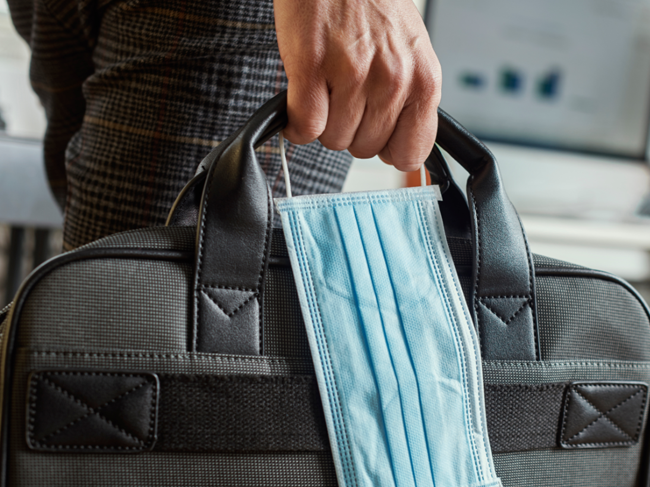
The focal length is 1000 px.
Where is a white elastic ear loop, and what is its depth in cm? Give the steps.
Location: (284, 165)
Edges: (279, 133), (289, 197)
Apparent size = sqrt((289 - 279)^2 + (197 - 133)^2) = 65 px
Actual size ≈ 4.2 cm
Depth = focal length * actual size / apparent size = 1000 * 4.2 / 65 = 64.6 cm
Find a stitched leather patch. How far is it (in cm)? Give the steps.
Location: (91, 411)
Edges: (28, 411), (155, 411)
Apparent size = 155 - 28 = 127 px
Actual size ≈ 7.2 cm
Depth = focal length * actual size / apparent size = 1000 * 7.2 / 127 = 56.7 cm
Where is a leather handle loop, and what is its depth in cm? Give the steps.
Location: (250, 236)
Edges: (168, 221), (530, 256)
Apparent size = sqrt((530 - 168)^2 + (256 - 221)^2) = 364 px
Actual size ≈ 22.1 cm
Depth = focal length * actual size / apparent size = 1000 * 22.1 / 364 = 60.7 cm
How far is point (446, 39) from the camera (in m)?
1.704
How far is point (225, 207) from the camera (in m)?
0.594
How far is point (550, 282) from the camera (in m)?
0.691
